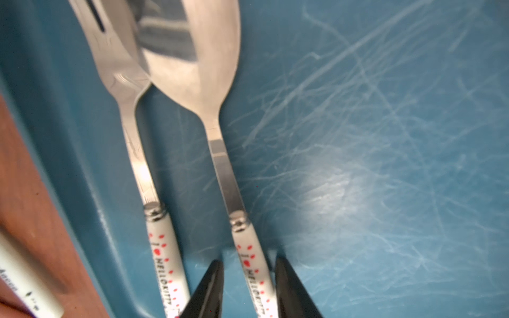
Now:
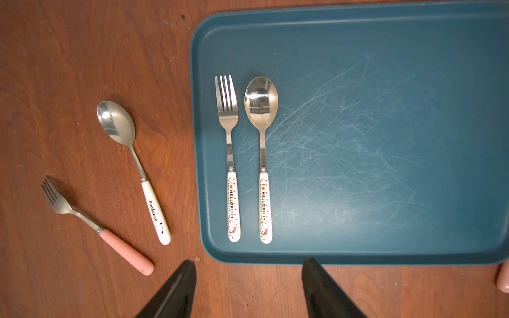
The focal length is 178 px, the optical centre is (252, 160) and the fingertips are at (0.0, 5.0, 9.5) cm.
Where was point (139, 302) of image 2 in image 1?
out of view
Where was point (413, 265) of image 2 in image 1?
out of view
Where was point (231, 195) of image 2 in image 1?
[162, 271]
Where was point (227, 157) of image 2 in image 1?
[137, 182]
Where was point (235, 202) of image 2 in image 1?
[178, 286]
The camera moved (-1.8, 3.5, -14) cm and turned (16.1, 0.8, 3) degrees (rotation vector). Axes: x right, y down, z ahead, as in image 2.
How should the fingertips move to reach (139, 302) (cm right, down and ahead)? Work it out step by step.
In image 1: out of view, so can't triangulate
Estimated depth ≈ 24.8 cm
Right of the camera ≈ -15.7 cm
Down from the camera ≈ 18.5 cm
From the fingertips = (right, down, depth) − fingertips = (-15.7, 18.5, 24.8) − (0.0, 5.0, 9.5) = (-15.7, 13.5, 15.3) cm
If I closed now, would that point be between the fingertips? no
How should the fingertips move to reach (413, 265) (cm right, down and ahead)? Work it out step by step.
In image 1: out of view, so can't triangulate
Estimated depth ≈ 21.6 cm
Right of the camera ≈ 19.6 cm
Down from the camera ≈ 12.0 cm
From the fingertips = (right, down, depth) − fingertips = (19.6, 12.0, 21.6) − (0.0, 5.0, 9.5) = (19.6, 7.0, 12.1) cm
If I closed now, would that point be between the fingertips? no
